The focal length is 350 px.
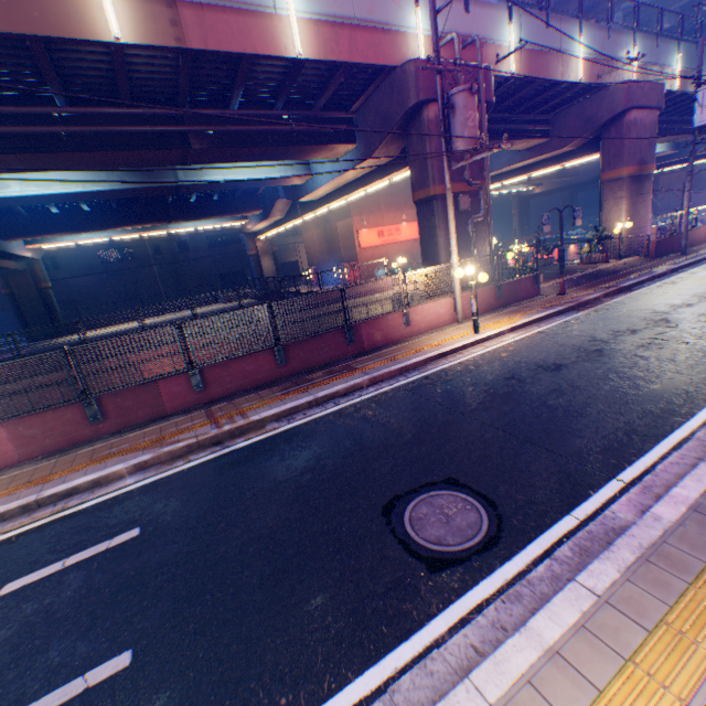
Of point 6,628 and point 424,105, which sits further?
point 424,105

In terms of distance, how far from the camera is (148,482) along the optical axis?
6.61 m

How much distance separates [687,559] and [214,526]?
18.1ft

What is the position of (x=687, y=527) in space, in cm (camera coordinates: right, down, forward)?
(343, 179, 362)

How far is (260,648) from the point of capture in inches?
134

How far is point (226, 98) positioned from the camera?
13102 mm

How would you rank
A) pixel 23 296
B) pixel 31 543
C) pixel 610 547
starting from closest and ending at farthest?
pixel 610 547 < pixel 31 543 < pixel 23 296

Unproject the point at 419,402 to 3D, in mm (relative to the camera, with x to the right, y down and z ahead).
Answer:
(1501, 1104, 7941)

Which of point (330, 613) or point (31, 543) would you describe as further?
point (31, 543)

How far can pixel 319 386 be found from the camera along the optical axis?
9.35 metres

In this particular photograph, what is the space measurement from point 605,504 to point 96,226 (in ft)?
105

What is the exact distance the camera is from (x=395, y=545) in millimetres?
4285

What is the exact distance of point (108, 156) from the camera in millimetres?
12375

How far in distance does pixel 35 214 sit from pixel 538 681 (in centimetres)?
3302

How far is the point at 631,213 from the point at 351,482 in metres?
24.4

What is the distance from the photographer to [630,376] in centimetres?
741

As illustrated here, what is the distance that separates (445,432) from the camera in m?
6.53

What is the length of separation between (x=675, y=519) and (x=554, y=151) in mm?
25007

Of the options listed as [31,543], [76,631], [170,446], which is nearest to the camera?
[76,631]

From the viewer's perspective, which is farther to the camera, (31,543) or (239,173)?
(239,173)

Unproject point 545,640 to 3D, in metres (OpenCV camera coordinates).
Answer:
(1.57, 2.34, 2.87)

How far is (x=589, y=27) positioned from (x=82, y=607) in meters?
27.4

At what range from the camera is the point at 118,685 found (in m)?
3.29
